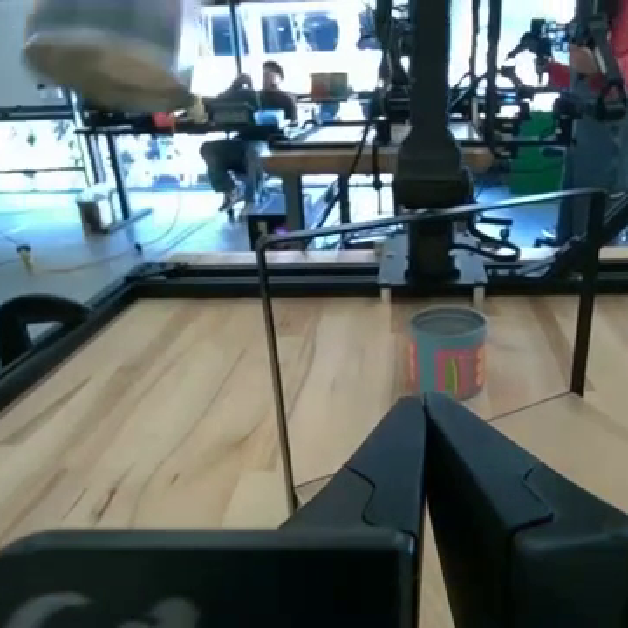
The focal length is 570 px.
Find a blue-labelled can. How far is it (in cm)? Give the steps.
Location: (449, 325)
Edges: (408, 351), (483, 354)
Apparent size = √((483 - 408)² + (354 - 351)²) = 75 px
Real size ≈ 6.0 cm
Distance = focal length · real size / apparent size = 570 · 6.0 / 75 = 45.6 cm
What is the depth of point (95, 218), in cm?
379.3
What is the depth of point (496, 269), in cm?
68.0
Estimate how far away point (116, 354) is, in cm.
56.0
